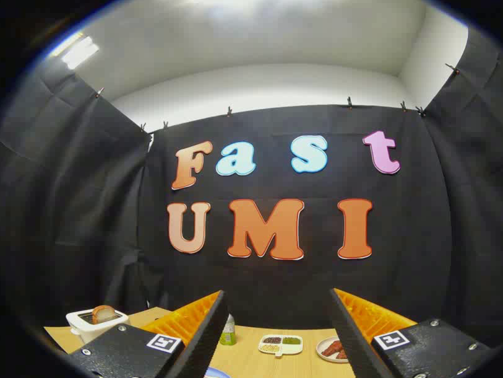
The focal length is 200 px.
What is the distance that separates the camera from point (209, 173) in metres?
1.156

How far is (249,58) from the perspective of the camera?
180.8 centimetres

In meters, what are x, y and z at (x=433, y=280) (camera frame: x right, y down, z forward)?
(0.860, 0.485, 0.573)

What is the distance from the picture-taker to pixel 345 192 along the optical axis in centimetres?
88.3

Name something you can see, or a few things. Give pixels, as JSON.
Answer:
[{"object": "white toaster", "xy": [91, 325]}, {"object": "green bottle", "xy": [228, 330]}, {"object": "wooden table", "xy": [303, 368]}]

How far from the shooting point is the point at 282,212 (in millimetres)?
928

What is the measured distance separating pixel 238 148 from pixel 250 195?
1.131 ft

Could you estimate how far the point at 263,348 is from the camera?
48.7 centimetres

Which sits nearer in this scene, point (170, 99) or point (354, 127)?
point (354, 127)

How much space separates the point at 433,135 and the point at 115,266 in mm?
2218

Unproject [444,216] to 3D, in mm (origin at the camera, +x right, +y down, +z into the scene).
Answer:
(969, 124, 672)

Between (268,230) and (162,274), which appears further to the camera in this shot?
(162,274)

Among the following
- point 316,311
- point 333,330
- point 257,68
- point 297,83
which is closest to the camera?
point 333,330

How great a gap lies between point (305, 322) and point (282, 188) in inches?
29.55

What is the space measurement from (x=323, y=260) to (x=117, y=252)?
3.949ft

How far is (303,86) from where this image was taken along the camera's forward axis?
1546mm

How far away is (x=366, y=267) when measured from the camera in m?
0.729

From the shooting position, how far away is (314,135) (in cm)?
106.2
